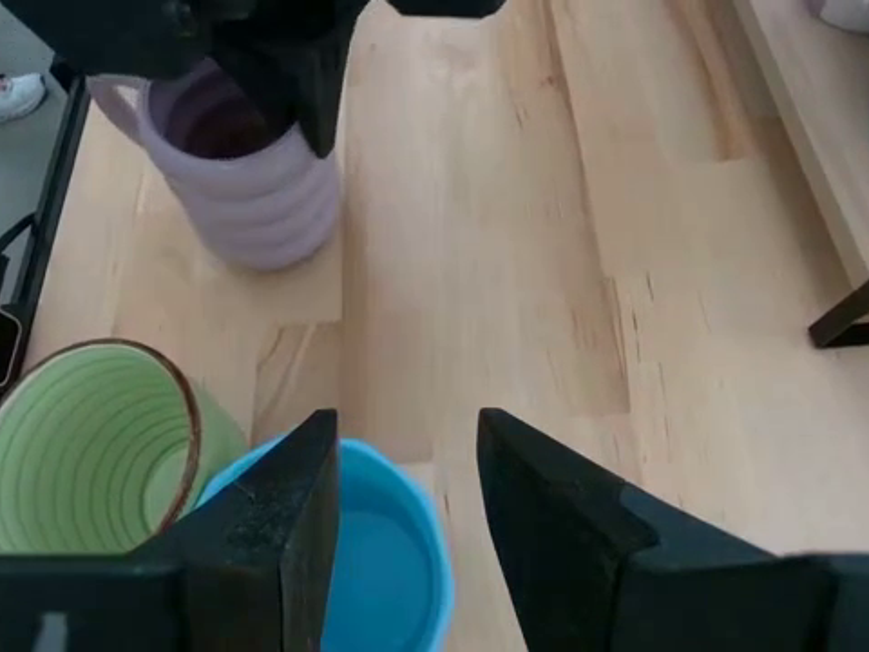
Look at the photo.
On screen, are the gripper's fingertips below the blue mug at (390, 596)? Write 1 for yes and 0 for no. 0.
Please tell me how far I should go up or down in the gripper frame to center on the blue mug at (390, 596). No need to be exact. Go 6 inches down.
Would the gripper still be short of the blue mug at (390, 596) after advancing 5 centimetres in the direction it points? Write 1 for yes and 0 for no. 1
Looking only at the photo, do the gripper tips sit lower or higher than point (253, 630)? The gripper tips are higher in the photo.
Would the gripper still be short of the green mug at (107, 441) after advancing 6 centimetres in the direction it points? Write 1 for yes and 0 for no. 1
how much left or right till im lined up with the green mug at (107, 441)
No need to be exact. 5 inches to the left or so.
